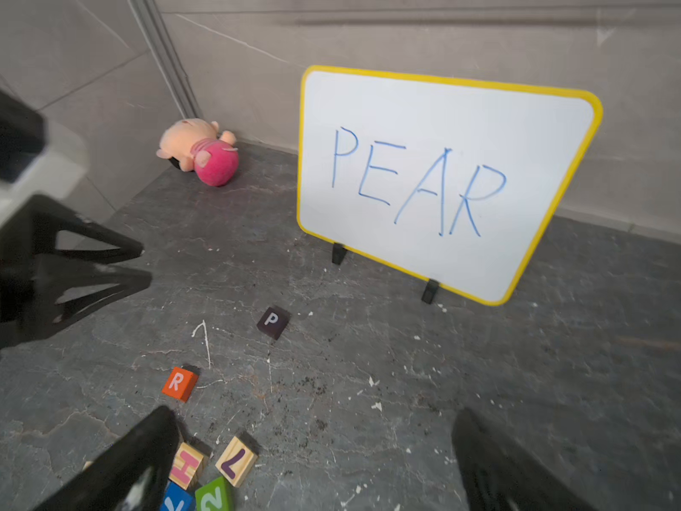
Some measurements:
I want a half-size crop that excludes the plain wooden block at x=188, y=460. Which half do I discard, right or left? left
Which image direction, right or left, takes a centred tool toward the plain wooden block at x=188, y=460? left
